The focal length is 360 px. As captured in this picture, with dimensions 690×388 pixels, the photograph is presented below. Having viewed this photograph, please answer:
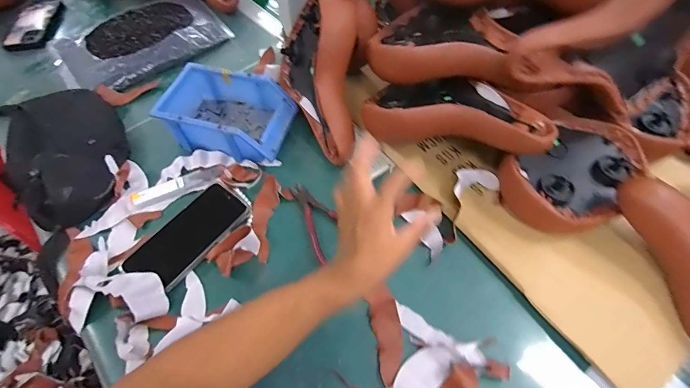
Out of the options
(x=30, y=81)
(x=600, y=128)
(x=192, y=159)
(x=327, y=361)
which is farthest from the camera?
(x=30, y=81)

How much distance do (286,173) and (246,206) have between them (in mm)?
88

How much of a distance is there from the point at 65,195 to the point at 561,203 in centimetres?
65.3

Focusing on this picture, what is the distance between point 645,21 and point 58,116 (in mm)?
807

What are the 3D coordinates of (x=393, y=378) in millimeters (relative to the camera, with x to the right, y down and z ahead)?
(52, 200, 394)

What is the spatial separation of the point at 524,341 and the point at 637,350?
0.376 ft

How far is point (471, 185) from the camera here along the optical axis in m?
0.509

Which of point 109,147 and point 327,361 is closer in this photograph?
point 327,361

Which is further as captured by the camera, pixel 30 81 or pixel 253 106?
pixel 30 81

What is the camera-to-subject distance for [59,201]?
1.621ft

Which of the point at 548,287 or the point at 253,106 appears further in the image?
the point at 253,106

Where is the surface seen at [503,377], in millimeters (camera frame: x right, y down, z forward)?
(171, 197, 390)

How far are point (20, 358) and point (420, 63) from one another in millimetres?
1179

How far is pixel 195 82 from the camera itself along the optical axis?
1.909 feet

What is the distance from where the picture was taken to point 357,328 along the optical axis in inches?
17.07

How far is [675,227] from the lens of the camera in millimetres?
411

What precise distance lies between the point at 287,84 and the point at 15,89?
51.6cm

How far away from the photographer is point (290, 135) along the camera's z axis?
1.886 feet

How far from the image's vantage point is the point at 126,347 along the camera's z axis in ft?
1.353

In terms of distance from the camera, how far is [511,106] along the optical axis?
0.458 metres

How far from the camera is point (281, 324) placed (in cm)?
34.0

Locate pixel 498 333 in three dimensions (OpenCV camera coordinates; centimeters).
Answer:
(17.8, 16.1, 41.9)

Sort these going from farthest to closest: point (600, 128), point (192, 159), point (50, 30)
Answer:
point (50, 30) > point (192, 159) > point (600, 128)
